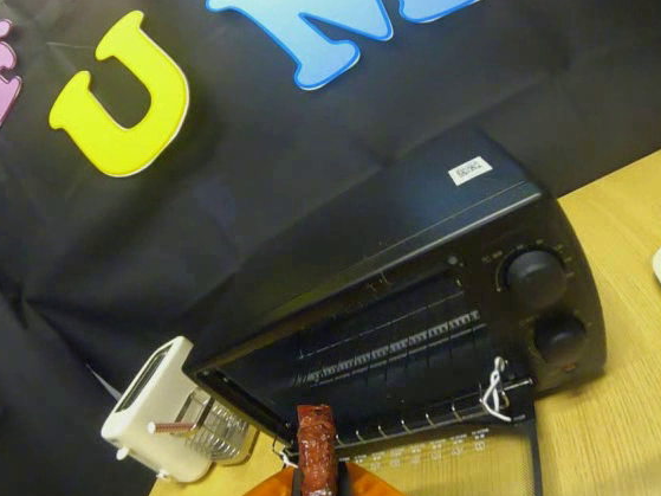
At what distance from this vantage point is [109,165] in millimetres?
607

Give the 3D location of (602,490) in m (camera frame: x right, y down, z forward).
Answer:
(0.185, 0.166, 0.151)

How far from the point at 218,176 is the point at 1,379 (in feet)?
2.468

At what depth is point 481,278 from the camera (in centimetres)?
20.3

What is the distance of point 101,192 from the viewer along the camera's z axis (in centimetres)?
63.1

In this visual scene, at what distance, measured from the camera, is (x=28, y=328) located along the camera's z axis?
2.271ft

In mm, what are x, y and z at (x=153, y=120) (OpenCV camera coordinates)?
(-289, -256, 561)

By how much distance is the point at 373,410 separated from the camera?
30.9 cm

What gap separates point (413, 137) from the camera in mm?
512

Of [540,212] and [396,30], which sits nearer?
[540,212]

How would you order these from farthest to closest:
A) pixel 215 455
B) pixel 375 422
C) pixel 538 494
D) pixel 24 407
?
pixel 24 407 > pixel 215 455 > pixel 375 422 > pixel 538 494

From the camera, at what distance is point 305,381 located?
15.26 inches

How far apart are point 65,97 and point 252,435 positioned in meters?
0.765

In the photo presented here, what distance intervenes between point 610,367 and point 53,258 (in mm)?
958

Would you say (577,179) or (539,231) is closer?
(539,231)

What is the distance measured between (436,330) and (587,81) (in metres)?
0.451

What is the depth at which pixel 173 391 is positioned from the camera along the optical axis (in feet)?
1.490

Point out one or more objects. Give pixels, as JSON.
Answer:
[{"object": "black electric oven", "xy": [406, 314]}, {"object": "white toaster", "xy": [150, 422]}]
